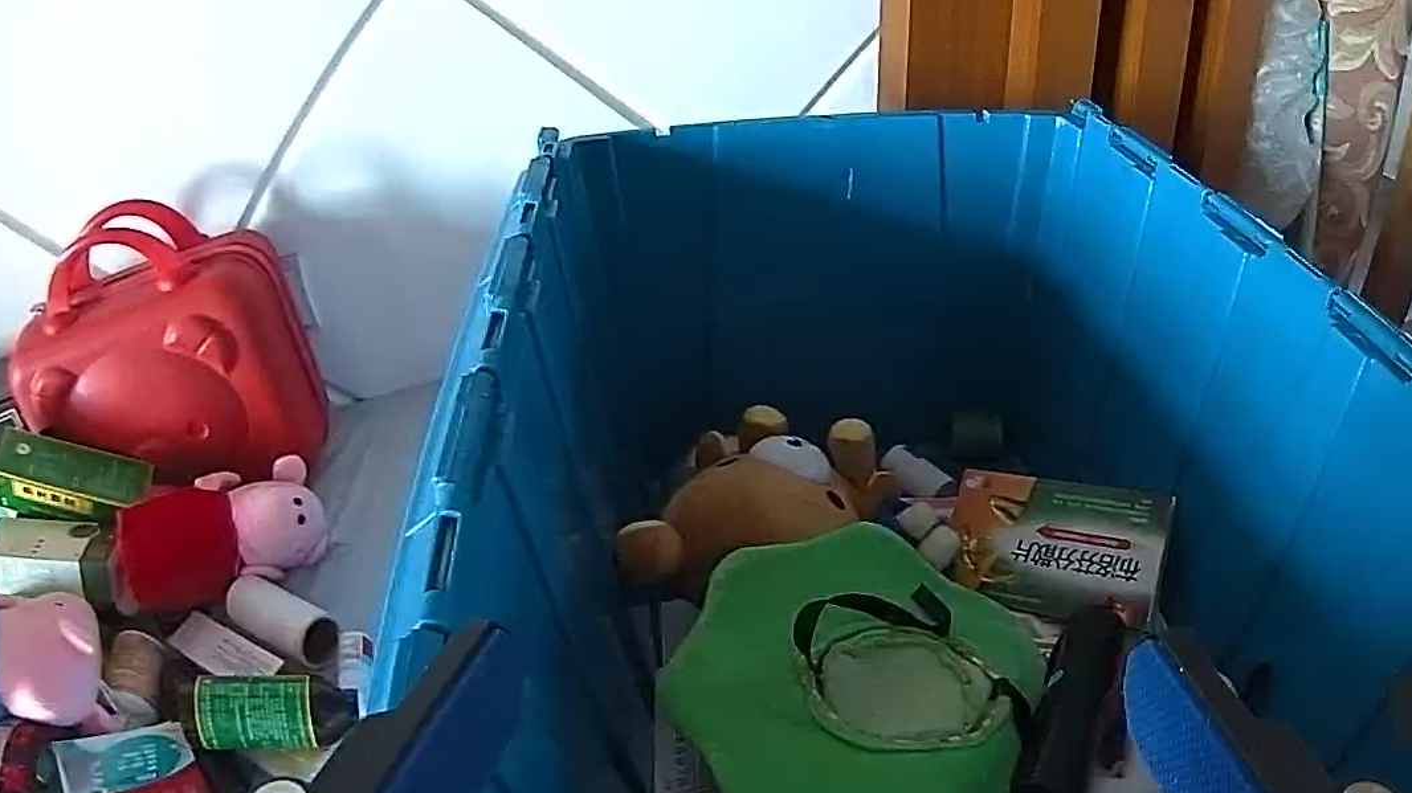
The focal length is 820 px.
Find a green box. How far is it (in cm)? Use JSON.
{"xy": [1070, 551], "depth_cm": 47.7}
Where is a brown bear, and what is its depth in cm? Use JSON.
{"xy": [754, 499], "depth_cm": 44.3}
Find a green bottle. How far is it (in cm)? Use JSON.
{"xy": [256, 711], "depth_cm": 40.4}
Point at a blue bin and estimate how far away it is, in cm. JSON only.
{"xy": [820, 252], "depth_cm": 60.1}
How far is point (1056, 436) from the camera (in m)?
0.63
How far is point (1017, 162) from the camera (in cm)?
59.5
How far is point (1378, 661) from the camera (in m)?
0.30
